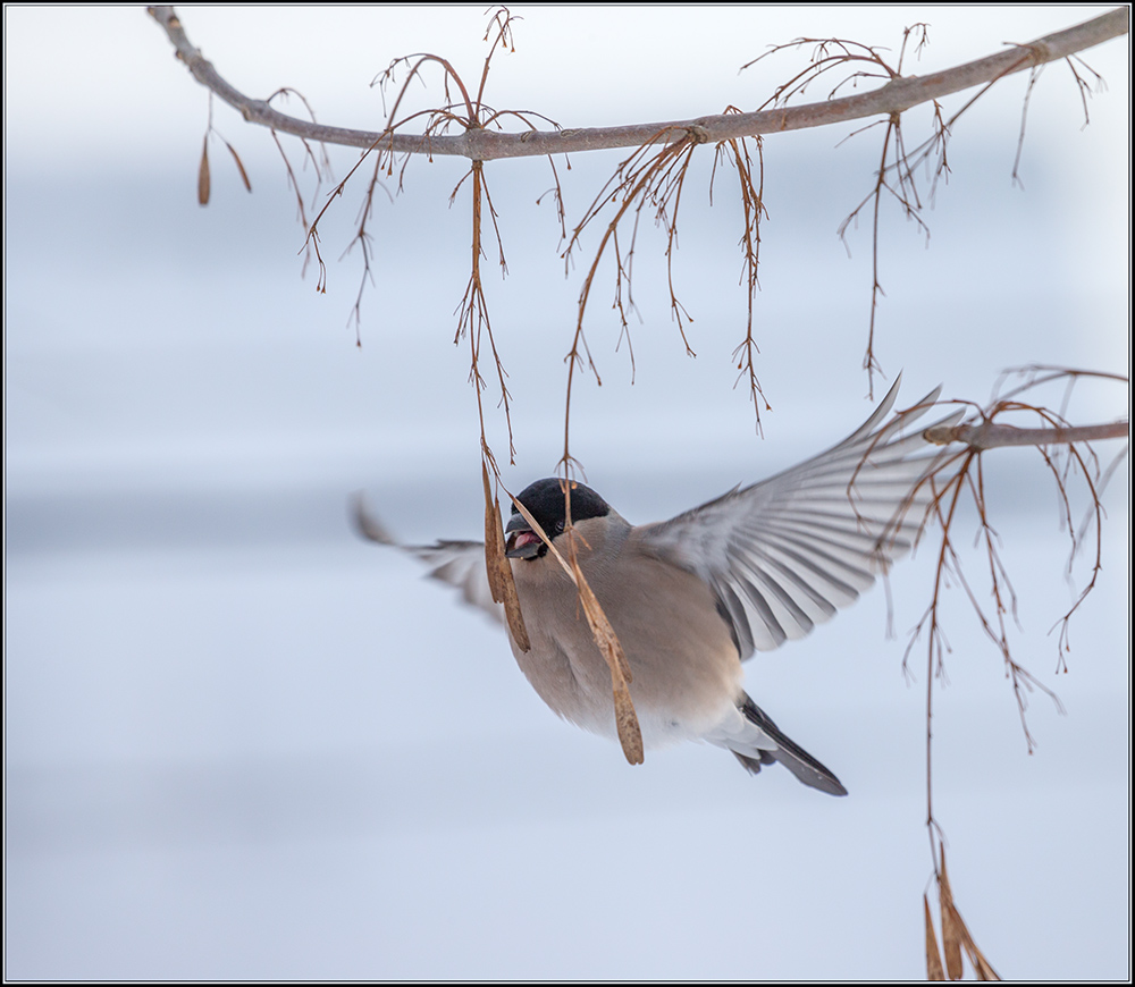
Depth to the bird at [700, 584], please. In cm, please. A rough figure will do.
Answer:
About 49 cm
Tell me the distance from the camera to the point at [700, 642]. In cm, please. A rough figure will do.
Answer:
About 48 cm
How far is the point at [667, 602] from me, looking through this camera, in cm? A rough figure will do.
Answer:
About 48 cm
How far from the bird at [700, 584] is the point at [700, 642], in cm? A rough figure will do.
Answer:
About 2 cm
Based on this photo, what's the distance between the point at [759, 545] and the point at [631, 619], in cm? A rough figure will do.
Answer:
About 5 cm
how far away is the point at [759, 545] from the camera in this shot
In cm, please. A rough figure will do.
Answer:
About 48 cm
Estimate depth: the point at [631, 619]. In cm, please. A rough figure will do.
Answer:
About 48 cm
